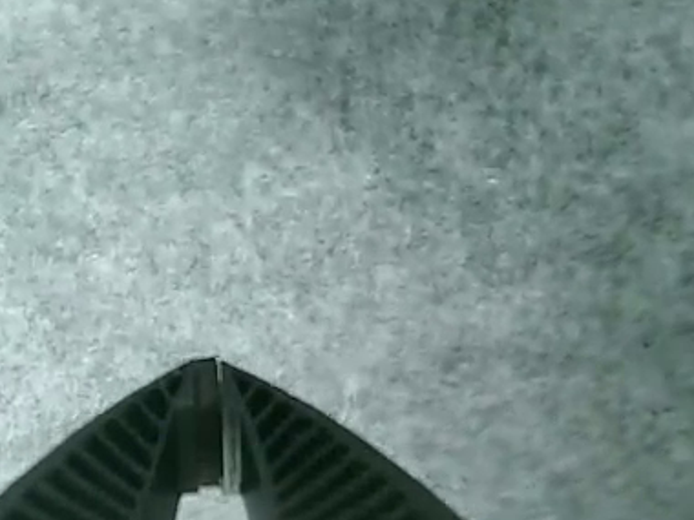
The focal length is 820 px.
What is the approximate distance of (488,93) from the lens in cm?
17.9

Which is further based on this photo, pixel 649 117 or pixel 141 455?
pixel 649 117

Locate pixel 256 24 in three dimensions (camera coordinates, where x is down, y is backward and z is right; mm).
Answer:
(-49, -169, -19)

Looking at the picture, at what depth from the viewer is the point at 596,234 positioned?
0.630 feet

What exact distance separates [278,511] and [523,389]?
118 millimetres

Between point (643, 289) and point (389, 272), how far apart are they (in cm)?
5.9

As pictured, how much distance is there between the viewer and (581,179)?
0.614 feet

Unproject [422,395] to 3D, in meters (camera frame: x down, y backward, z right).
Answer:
(0.033, -0.202, 0.018)

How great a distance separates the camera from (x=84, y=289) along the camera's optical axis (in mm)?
184

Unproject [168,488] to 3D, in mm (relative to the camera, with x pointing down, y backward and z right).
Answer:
(31, -109, -24)

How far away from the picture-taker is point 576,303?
198 mm

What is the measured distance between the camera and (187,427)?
11.6 centimetres

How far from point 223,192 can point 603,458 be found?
0.379 feet

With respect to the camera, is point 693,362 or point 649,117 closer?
point 649,117

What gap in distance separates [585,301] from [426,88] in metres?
0.06

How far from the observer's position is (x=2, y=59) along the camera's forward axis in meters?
0.17

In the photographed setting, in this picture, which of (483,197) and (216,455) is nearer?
(216,455)

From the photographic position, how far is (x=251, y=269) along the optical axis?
18.7cm

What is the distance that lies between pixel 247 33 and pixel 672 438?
142 mm

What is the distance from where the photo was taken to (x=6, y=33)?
16.5cm

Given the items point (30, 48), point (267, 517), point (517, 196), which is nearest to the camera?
point (267, 517)

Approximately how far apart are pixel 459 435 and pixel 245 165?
8.6 centimetres

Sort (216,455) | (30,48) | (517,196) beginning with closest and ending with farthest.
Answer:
(216,455) → (30,48) → (517,196)
